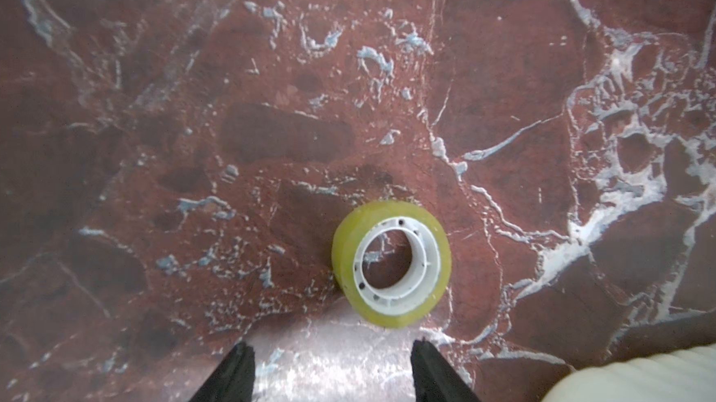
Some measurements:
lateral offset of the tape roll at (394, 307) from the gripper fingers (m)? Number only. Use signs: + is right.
0.024
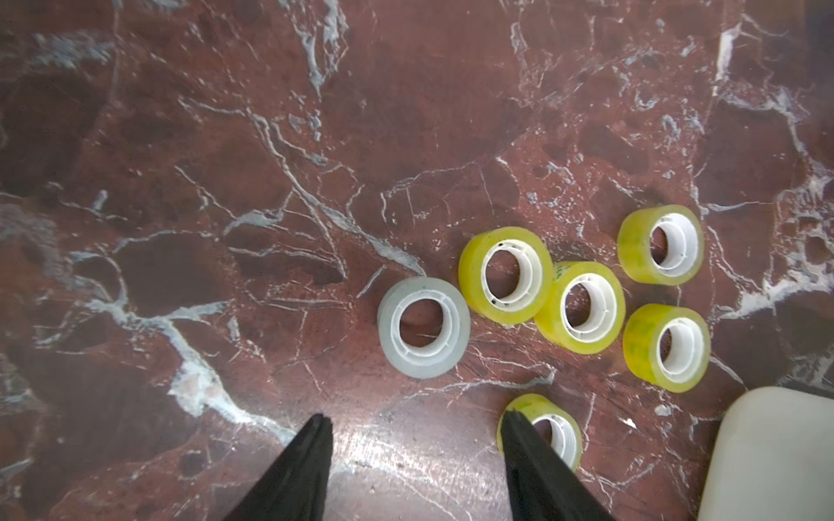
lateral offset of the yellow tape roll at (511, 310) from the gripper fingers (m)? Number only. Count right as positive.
0.050
